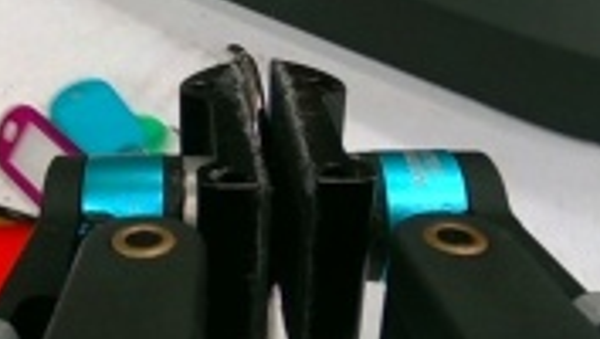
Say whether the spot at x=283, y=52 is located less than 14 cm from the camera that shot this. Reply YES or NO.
NO.
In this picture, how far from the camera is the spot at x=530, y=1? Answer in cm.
24.2 cm.
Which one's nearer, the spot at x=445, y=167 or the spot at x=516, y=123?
The spot at x=445, y=167.
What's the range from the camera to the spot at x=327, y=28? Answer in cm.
23.6 cm.
